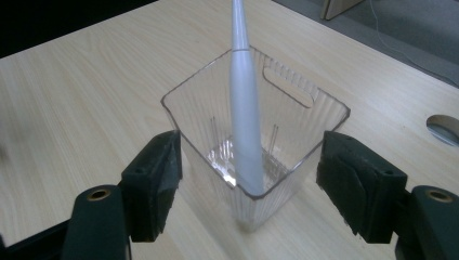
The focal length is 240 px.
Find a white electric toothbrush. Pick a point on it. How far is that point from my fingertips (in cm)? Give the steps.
Where the fingertips would meet: at (247, 143), depth ≈ 11.2 cm
White electric toothbrush: at (243, 80), depth ≈ 18.7 cm
Forward = object depth - fingertip depth = 18.7 - 11.2 = 7.5 cm
Right of the fingertips ≈ 0.2 cm
Down from the fingertips ≈ -4.5 cm
Distance = √(forward² + right² + down²) = √(7.5² + 0.2² + (-4.5)²) = 8.7 cm
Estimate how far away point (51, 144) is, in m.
0.289
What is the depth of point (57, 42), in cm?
42.1
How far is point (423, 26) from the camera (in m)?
1.574
